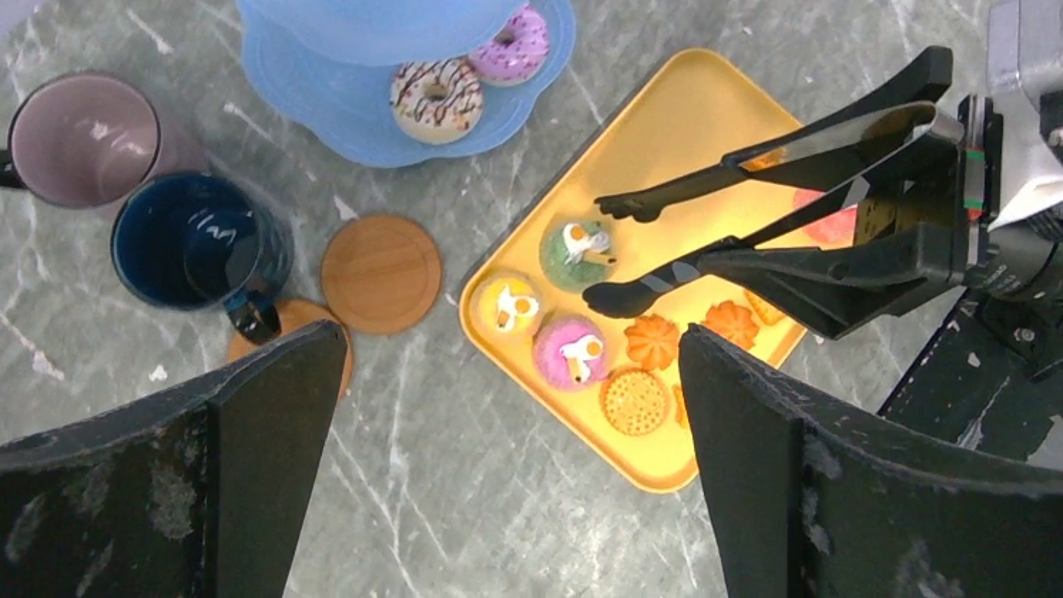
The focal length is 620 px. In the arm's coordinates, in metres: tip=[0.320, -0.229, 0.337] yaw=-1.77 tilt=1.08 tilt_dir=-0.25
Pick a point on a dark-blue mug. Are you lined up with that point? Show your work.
Dark-blue mug: at (200, 245)
Spot straight below the gripper: (487, 365)
Offset right in the image ≈ -0.212 m
Offset up in the image ≈ 0.083 m
Image right, in the arm's axes = (cos(yaw), sin(yaw)) = (cos(-1.77), sin(-1.77)) = (-0.198, -0.980)
Image up, in the arm's axes = (-sin(yaw), cos(yaw)) = (0.980, -0.198)
Move = offset right · image right + offset up · image up = -0.212 · (-0.198, -0.980) + 0.083 · (0.980, -0.198) = (0.123, 0.191) m
New position = tip + move = (0.320, -0.229) + (0.123, 0.191) = (0.443, -0.038) m
Length of the move = √(0.123² + 0.191²) = 0.227 m
Lined up (within 0.02 m)? 0.227 ≥ 0.02, so no
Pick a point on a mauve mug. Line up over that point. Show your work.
Mauve mug: at (96, 141)
Spot straight below the gripper: (487, 365)
Offset right in the image ≈ -0.277 m
Offset up in the image ≈ 0.149 m
Image right, in the arm's axes = (cos(yaw), sin(yaw)) = (cos(-1.77), sin(-1.77)) = (-0.198, -0.980)
Image up, in the arm's axes = (-sin(yaw), cos(yaw)) = (0.980, -0.198)
Move = offset right · image right + offset up · image up = -0.277 · (-0.198, -0.980) + 0.149 · (0.980, -0.198) = (0.201, 0.242) m
New position = tip + move = (0.320, -0.229) + (0.201, 0.242) = (0.521, 0.013) m
Length of the move = √(0.201² + 0.242²) = 0.315 m
Already lined up (within 0.02 m)? 0.315 ≥ 0.02, so no
